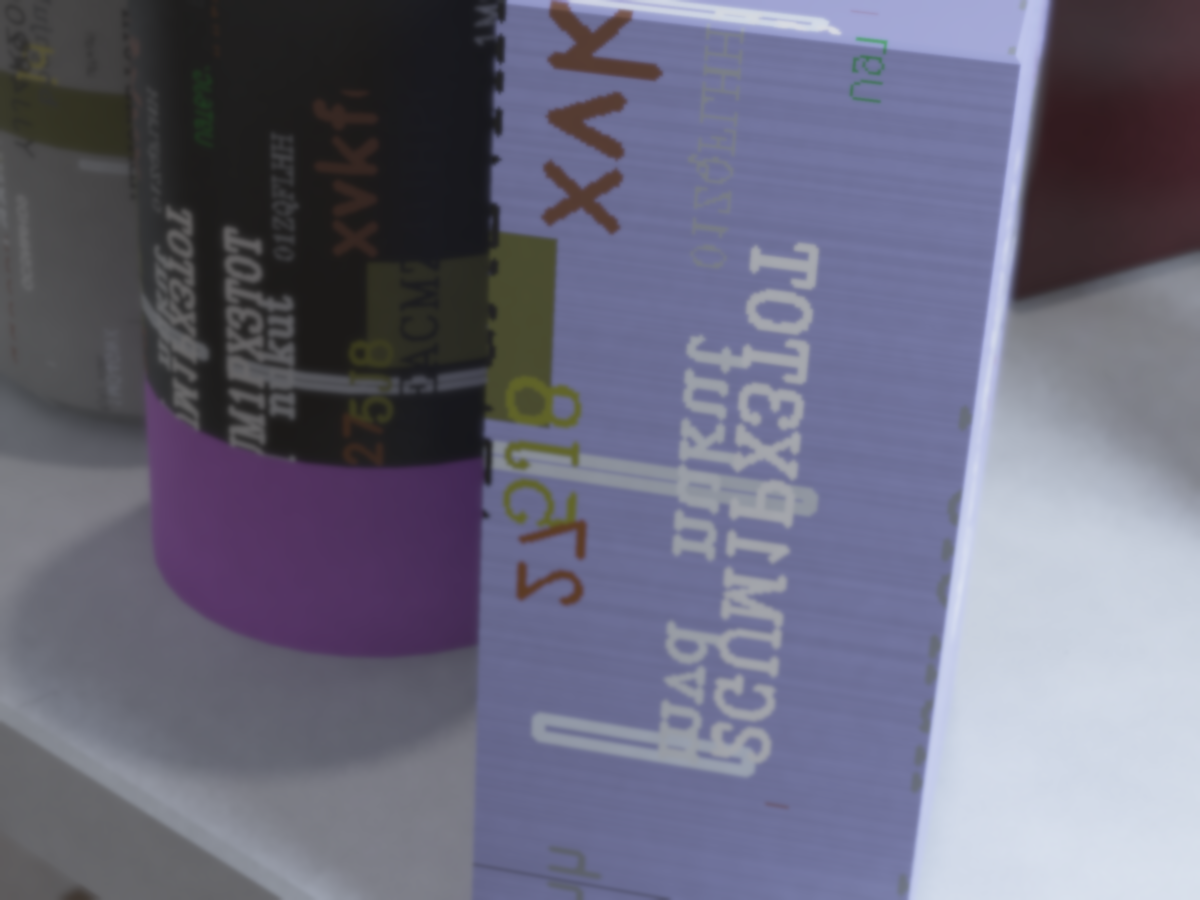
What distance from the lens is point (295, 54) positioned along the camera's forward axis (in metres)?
0.405

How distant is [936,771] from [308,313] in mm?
132

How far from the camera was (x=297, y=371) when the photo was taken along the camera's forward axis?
433 mm

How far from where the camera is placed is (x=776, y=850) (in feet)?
1.190

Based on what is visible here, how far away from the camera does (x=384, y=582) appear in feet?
1.484

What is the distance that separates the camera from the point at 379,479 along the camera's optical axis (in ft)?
1.450

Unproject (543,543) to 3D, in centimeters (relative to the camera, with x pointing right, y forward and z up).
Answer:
(-0.8, 34.7, -1.3)

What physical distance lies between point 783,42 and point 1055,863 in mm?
170

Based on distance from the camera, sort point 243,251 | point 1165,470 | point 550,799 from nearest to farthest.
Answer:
point 550,799 < point 243,251 < point 1165,470

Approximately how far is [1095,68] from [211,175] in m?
0.251

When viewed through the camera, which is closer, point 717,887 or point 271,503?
point 717,887

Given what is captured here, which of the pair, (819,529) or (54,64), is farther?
(54,64)

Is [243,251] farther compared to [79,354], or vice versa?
[79,354]

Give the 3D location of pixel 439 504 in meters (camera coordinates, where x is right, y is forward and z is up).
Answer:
(-0.029, 0.447, -0.010)

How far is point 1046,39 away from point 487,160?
0.206 m

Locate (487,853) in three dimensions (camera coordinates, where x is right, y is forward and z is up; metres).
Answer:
(-0.017, 0.375, -0.060)

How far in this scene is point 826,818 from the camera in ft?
1.175

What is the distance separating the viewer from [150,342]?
0.458 m

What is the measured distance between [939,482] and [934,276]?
0.030 m

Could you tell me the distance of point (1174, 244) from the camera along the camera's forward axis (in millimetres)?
634

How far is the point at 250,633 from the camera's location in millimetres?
463

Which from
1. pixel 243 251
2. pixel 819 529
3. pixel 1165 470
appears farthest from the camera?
pixel 1165 470

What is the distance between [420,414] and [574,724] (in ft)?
0.307
